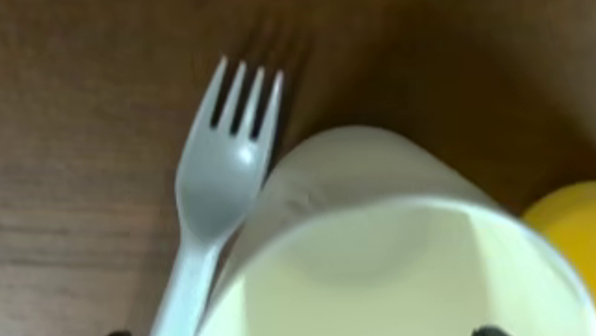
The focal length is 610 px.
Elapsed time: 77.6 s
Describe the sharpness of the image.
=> Soft and slightly blurry.
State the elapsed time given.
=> 77.6 s
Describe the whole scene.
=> A pale fork with its tines pointing up the image rests on a brown, wood-grained surface. Next to it is an off-white, open container shaped like a cup, and part of a rounded yellow object shows at the right edge. Small dark shapes poke in at the bottom edge.
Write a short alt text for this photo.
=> A pale plastic fork lies beside a white cup-like container on a brown wooden surface.
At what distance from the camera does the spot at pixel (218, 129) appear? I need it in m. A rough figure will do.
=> 0.18
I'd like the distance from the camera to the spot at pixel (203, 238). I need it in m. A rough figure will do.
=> 0.19
